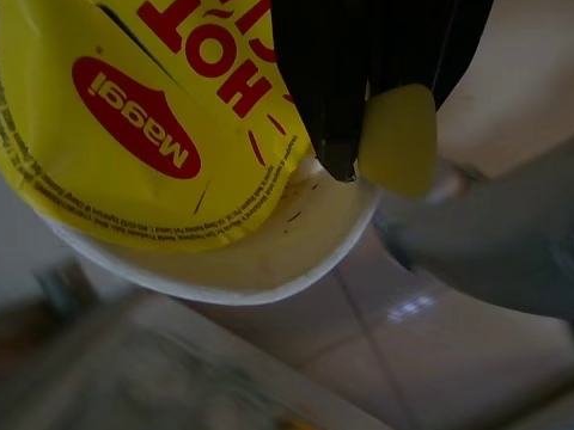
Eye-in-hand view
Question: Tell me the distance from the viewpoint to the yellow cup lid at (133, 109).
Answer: 10.7 centimeters.

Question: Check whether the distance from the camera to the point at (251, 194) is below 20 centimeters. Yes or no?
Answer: Yes.

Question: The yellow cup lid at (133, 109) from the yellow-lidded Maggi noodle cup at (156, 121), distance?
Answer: 0.6 centimeters.

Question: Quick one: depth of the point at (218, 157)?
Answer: 12.0 centimeters.

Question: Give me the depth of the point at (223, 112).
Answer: 11.9 centimeters.

